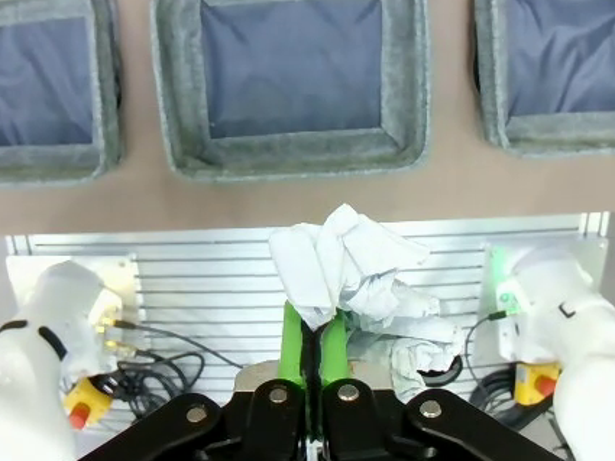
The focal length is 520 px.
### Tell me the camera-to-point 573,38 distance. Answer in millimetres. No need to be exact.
568 millimetres

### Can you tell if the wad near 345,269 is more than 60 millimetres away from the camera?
Yes

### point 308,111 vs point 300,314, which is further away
Point 308,111

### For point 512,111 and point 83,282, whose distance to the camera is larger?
Point 83,282

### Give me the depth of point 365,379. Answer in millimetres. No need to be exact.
118 millimetres

